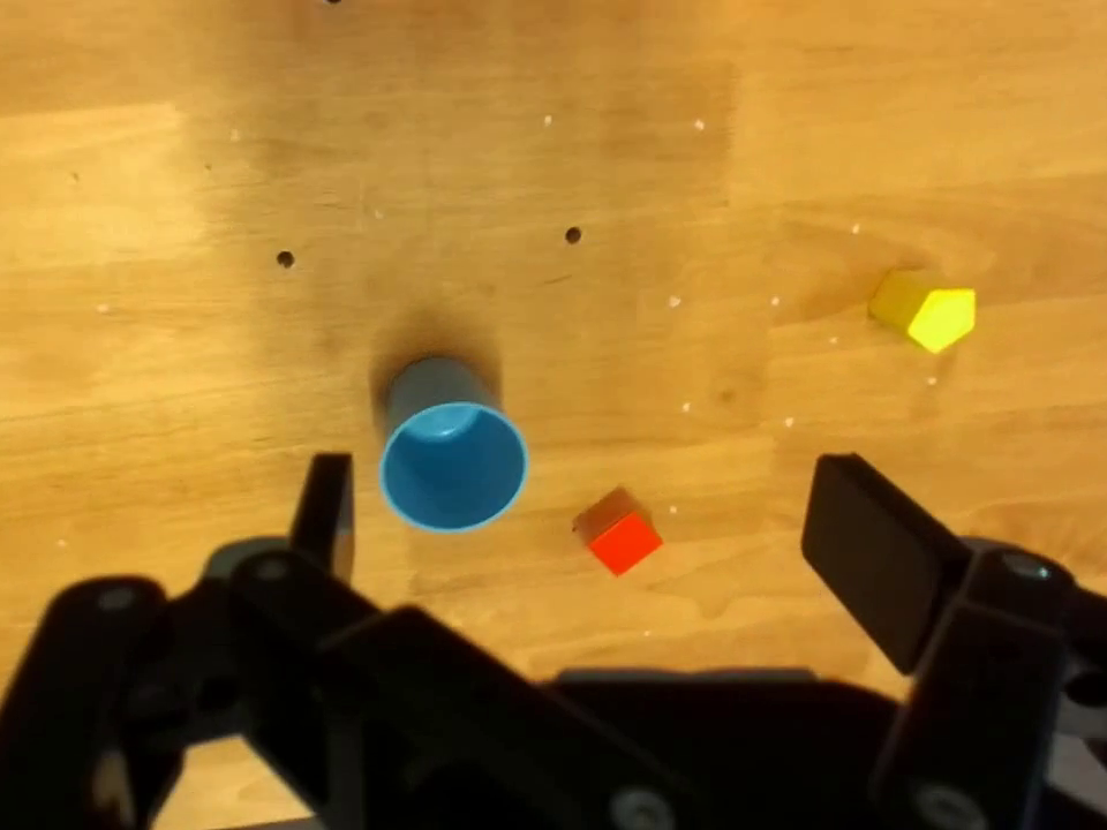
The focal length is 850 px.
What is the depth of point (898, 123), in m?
0.47
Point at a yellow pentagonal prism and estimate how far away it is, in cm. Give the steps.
Position in the image: (927, 311)
Opposite edges: (874, 291), (972, 328)
Size in pixels = sqrt((972 - 874)**2 + (328 - 291)**2) = 105 px
True size ~ 6.0 cm
Distance = focal length * true size / size in pixels = 850 * 6.0 / 105 = 48.6 cm
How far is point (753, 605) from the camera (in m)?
0.61
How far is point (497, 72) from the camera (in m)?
0.44
